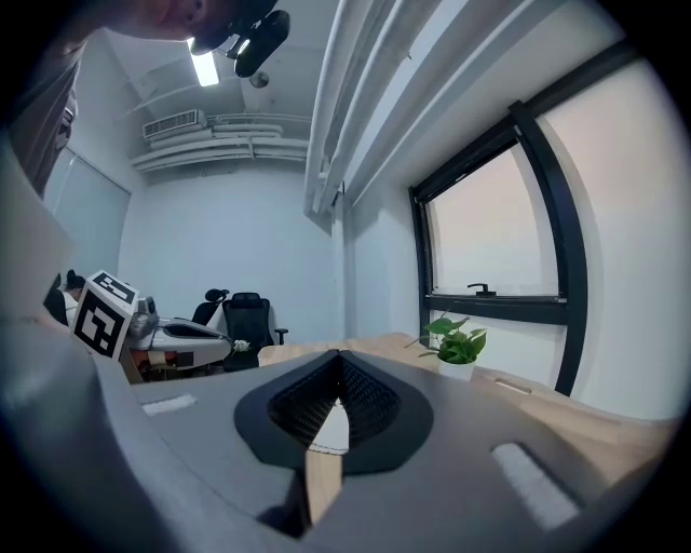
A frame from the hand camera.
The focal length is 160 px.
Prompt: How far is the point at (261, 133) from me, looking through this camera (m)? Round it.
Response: Roughly 1.49m from the viewpoint.

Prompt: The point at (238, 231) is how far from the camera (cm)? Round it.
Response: Maybe 184cm.

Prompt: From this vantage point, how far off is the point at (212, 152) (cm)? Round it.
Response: The depth is 144cm.

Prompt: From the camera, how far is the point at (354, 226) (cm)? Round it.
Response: Somewhere near 180cm.

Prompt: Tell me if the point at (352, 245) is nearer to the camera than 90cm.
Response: no

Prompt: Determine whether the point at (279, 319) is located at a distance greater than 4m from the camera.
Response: no

